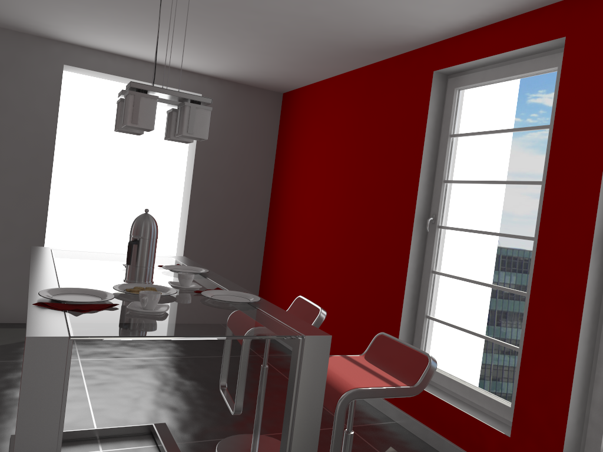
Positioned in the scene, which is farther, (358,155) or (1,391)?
(358,155)

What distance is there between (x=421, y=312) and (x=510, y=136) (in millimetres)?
1308

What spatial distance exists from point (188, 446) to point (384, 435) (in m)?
1.24

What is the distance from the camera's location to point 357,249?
419cm

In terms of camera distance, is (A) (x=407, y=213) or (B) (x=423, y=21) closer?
(B) (x=423, y=21)

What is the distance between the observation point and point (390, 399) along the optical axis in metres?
3.64

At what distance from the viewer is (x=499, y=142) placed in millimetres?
3157

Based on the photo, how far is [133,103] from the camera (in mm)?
1839

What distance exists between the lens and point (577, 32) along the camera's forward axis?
2.62m

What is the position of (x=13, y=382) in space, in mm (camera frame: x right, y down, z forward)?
(-1882, 1025, 3410)

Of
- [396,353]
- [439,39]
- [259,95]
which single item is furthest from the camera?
[259,95]

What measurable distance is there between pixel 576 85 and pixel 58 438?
8.73ft

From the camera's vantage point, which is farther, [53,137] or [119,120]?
[53,137]

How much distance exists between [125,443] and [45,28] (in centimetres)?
347

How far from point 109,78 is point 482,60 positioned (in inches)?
142

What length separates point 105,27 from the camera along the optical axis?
13.6ft

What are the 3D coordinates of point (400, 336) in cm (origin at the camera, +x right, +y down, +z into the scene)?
(69, 77, 363)

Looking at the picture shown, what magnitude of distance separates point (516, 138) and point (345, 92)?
188 cm

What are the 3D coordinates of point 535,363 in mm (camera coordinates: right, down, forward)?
(1190, 699, 2655)

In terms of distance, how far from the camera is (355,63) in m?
4.29

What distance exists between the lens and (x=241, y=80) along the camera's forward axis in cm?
543

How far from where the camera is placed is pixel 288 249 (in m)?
5.28

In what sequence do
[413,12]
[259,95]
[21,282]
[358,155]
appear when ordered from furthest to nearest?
[259,95] > [21,282] > [358,155] > [413,12]
